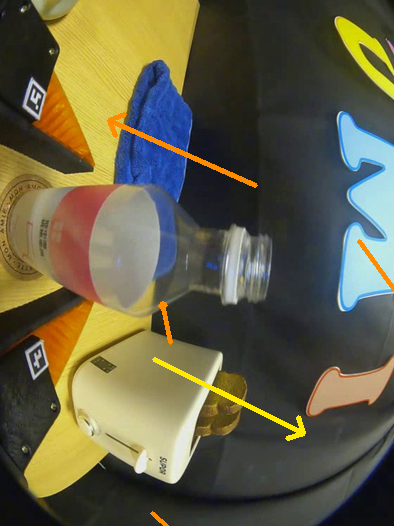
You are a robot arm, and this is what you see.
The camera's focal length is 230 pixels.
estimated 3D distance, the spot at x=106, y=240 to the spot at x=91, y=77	20.8 cm
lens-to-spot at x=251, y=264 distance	7.0 cm
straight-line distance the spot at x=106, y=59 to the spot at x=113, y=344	35.9 cm
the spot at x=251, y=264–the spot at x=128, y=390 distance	19.0 cm
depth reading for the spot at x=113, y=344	27.8 cm
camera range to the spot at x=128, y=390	18.2 cm
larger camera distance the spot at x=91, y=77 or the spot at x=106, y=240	The spot at x=91, y=77
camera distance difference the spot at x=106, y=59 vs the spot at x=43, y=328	7.2 cm
